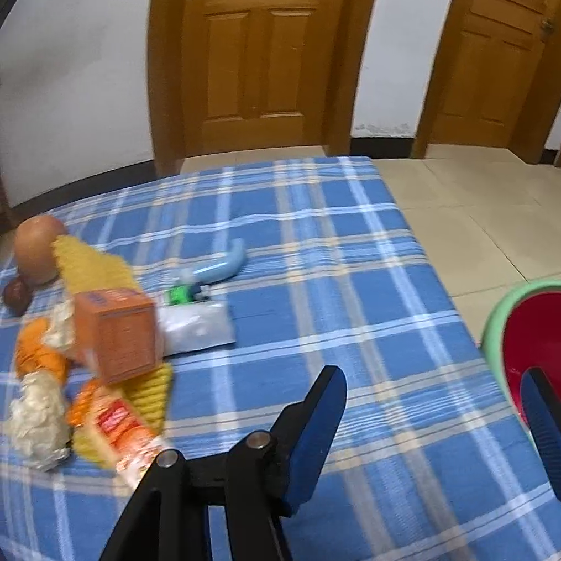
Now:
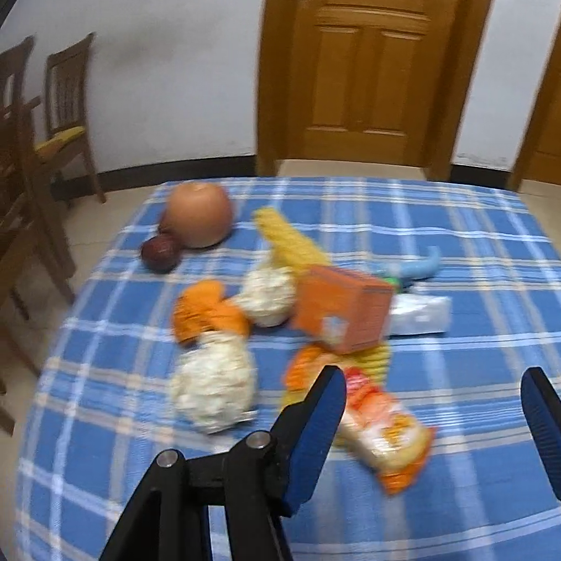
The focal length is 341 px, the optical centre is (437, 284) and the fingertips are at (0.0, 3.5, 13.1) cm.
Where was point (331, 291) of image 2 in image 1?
[81, 321]
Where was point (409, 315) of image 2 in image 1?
[186, 330]
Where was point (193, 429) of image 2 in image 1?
[35, 468]
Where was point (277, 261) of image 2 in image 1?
[70, 291]
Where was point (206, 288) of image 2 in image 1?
[38, 327]
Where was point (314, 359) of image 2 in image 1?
[93, 393]
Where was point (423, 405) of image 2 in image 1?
[205, 434]
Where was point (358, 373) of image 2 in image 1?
[121, 407]
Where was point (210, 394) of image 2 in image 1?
[22, 436]
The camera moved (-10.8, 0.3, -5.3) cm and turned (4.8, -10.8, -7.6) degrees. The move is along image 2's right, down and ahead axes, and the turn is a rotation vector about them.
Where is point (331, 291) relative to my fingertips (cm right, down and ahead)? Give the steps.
Match in image 1: (81, 321)
Lens distortion: too large to triangulate
Depth by eye ≈ 19.0 cm
Right of the camera ≈ -6.1 cm
Down from the camera ≈ 0.4 cm
Offset = (right, down, depth) - fingertips = (-6.1, 0.4, 19.0) - (0.0, 3.5, 13.1) = (-6.1, -3.1, 5.9) cm
Would closing now pinch that exact spot? no
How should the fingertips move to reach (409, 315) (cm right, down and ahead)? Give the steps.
Match in image 1: (186, 330)
Lens distortion: too large to triangulate
Depth by eye ≈ 25.0 cm
Right of the camera = (x - centre x) * depth / focal length = (409 - 437) * 25.0 / 341 = -2.1 cm
Down from the camera = (y - centre y) * depth / focal length = (315 - 284) * 25.0 / 341 = 2.3 cm
Offset = (right, down, depth) - fingertips = (-2.1, 2.3, 25.0) - (0.0, 3.5, 13.1) = (-2.1, -1.2, 11.9) cm
Would closing now pinch that exact spot? no
